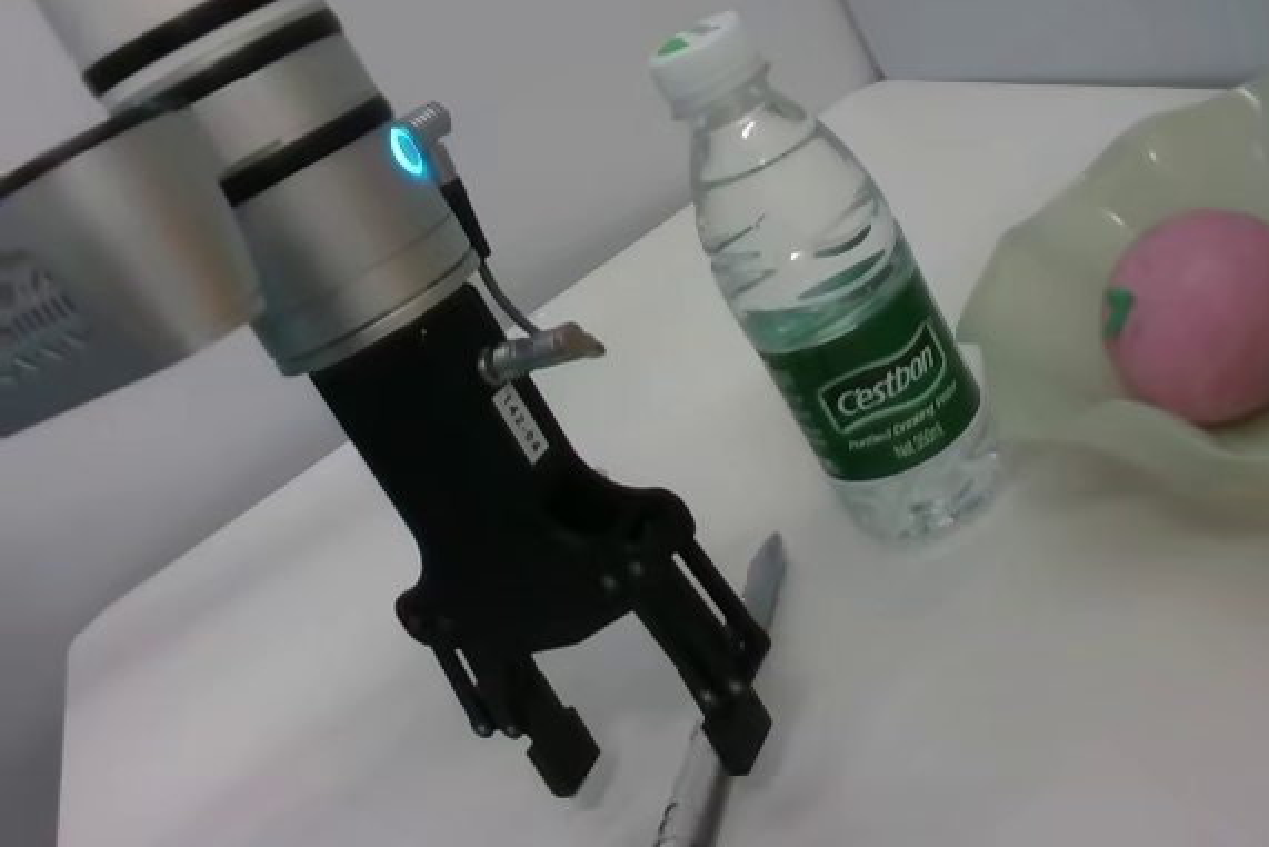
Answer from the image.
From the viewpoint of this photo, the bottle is 41 cm away.
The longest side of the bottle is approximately 18 cm.
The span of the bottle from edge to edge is 6 cm.
